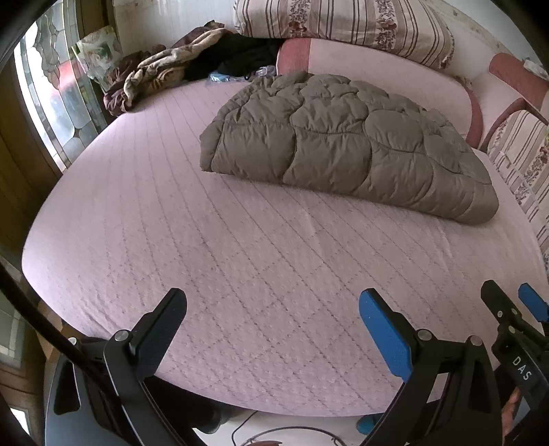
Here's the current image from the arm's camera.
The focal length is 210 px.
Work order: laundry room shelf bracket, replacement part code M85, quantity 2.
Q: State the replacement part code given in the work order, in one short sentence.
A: The replacement part code is M85.
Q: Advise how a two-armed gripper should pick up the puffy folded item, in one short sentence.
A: Grip it gently from both ends and lift evenly so it stays folded and the fabric isn't snagged.
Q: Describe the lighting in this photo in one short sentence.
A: The scene is lit by soft, fairly even light, with darker areas at the left edge.
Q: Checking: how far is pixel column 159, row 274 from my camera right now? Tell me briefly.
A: Roughly 23.0 centimetres from the viewpoint.
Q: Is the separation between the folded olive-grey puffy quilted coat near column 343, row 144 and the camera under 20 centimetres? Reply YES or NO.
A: NO
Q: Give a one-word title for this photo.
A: Folding
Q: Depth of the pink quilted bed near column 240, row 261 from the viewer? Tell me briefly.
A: Somewhere near 24.5 centimetres.
